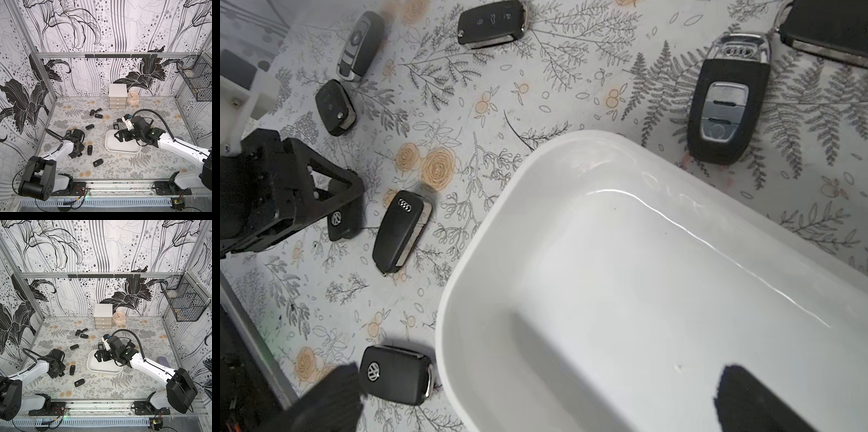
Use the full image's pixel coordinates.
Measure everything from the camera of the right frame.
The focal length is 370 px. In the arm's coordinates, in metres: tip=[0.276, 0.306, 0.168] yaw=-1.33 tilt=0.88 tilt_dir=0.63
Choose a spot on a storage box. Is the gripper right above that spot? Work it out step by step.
Storage box: pixel (643, 274)
Spot straight below the gripper: (643, 345)
Error right in the picture: about 0.003 m
Error up in the picture: about 0.039 m
Picture right, in the arm's axes = (cos(yaw), sin(yaw)) = (cos(-1.33), sin(-1.33)) = (0.238, -0.971)
Picture up, in the arm's axes = (-sin(yaw), cos(yaw)) = (0.971, 0.238)
Move = error right * picture right + error up * picture up = 0.003 * (0.238, -0.971) + 0.039 * (0.971, 0.238) = (0.039, 0.006) m
Target = tip + move = (0.276, 0.306) + (0.039, 0.006) = (0.315, 0.312) m
Length of the move = sqrt(0.039^2 + 0.006^2) = 0.039 m
Lined up (within 0.02 m)? 0.039 >= 0.02, so no
